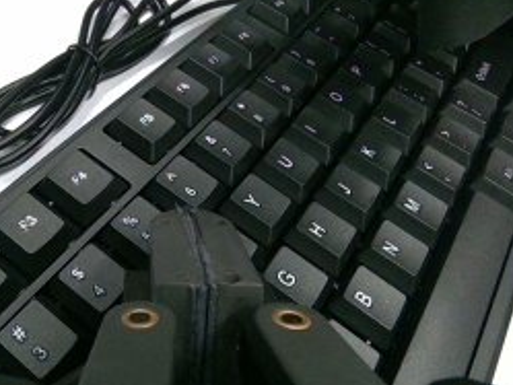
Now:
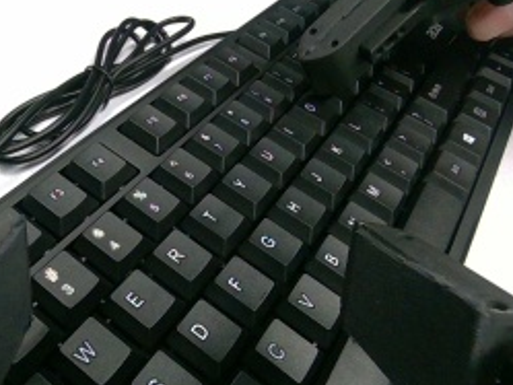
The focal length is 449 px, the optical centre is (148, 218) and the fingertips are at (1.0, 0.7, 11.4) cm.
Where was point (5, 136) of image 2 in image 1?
out of view
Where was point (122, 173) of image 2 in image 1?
[109, 190]
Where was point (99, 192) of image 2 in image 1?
[80, 216]
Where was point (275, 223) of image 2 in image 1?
[294, 252]
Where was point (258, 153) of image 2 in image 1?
[274, 159]
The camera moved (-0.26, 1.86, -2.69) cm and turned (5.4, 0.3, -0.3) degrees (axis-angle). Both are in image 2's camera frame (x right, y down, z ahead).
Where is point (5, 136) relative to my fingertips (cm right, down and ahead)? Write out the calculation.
Match in image 1: out of view, so can't triangulate
Depth ≈ 16.5 cm
Right of the camera = (x − centre x) × depth ÷ focal length = (5 − 148) × 16.5 ÷ 449 = -5.3 cm
Down from the camera = (y − centre y) × depth ÷ focal length = (136 − 218) × 16.5 ÷ 449 = -3.0 cm
Offset = (right, down, depth) − fingertips = (-5.3, -3.0, 16.5) − (1.0, 0.7, 11.4) = (-6.3, -3.7, 5.1) cm
Between the fingers? no
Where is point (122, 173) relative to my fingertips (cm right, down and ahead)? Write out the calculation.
Match in image 1: (109, 190)
Lens distortion: small
Without the rotation = (109, 190) rotated by (-5.4, -0.3, 0.3) degrees = (107, 232)
Parallax in y = 232 − 173 = 59 px
Pixels from centre = 232 − 218 = 14 px
Depth = (focal length × move down − pixels from centre × move ahead) ÷ parallax = (449 × 1.86 − 14 × (-2.69)) ÷ 59 = (835.14 − (-37.66)) ÷ 59 = 872.8 ÷ 59 = 14.8 cm
Right of the camera = (x − centre x) × depth ÷ focal length = (122 − 148) × 14.8 ÷ 449 = -0.9 cm
Down from the camera = (y − centre y) × depth ÷ focal length = (173 − 218) × 14.8 ÷ 449 = -1.5 cm
Offset = (right, down, depth) − fingertips = (-0.9, -1.5, 14.8) − (1.0, 0.7, 11.4) = (-1.9, -2.2, 3.4) cm
Between the fingers? no
